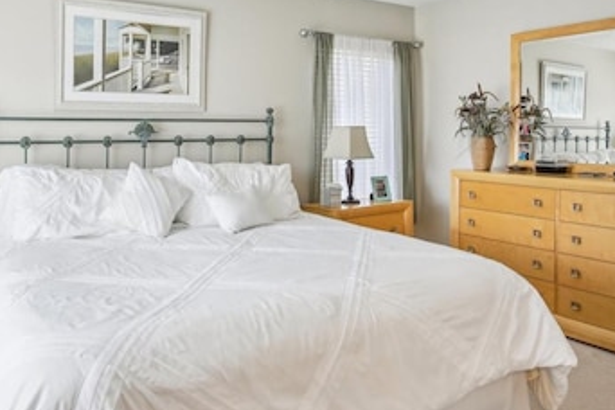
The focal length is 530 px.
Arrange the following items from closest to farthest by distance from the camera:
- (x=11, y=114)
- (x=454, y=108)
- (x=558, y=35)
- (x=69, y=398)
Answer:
(x=69, y=398), (x=11, y=114), (x=558, y=35), (x=454, y=108)

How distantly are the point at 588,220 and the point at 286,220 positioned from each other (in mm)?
1907

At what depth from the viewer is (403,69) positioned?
15.9 ft

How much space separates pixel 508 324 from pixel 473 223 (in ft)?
6.41

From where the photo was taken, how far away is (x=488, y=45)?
4.46 m

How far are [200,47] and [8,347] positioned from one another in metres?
2.74

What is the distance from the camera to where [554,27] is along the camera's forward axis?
396 cm

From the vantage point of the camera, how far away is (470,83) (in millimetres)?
4653

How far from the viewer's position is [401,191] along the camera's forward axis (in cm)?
494

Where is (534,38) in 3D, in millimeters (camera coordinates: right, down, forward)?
(1763, -1303, 4075)

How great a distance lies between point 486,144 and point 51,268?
3.31 meters

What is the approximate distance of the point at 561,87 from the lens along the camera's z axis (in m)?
4.05

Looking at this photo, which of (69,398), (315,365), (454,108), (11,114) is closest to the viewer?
(69,398)

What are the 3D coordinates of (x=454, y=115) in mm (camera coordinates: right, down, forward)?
(1320, -821, 4794)

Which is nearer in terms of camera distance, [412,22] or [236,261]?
[236,261]

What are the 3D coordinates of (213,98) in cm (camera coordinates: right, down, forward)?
(-72, -82, 394)

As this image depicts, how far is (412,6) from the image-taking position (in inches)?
196

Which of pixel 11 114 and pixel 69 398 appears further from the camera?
pixel 11 114

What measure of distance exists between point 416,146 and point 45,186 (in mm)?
3340

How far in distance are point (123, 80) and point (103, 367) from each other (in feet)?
8.49

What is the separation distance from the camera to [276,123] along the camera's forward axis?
4.27 m

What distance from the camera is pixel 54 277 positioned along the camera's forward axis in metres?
2.13
